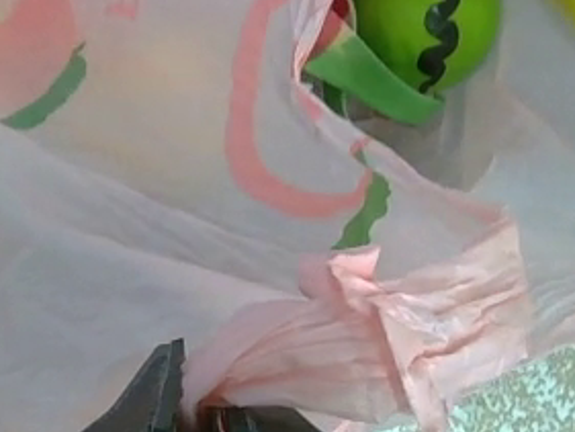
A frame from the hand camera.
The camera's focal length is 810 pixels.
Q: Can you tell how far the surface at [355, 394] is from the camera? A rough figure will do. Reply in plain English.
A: The surface at [355, 394] appears at a camera distance of 119 mm.
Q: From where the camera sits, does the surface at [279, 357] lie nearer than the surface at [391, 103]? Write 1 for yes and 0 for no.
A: 1
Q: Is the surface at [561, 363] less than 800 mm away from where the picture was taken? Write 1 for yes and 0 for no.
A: 1
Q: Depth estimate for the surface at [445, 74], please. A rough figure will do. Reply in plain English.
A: From where the picture was taken, the surface at [445, 74] is about 425 mm away.
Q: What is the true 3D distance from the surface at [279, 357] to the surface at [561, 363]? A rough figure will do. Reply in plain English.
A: The surface at [561, 363] lies at a distance from the surface at [279, 357] of about 389 mm.
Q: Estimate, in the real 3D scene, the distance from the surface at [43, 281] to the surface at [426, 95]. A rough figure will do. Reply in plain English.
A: A string stretched from the surface at [43, 281] to the surface at [426, 95] would measure 231 mm.
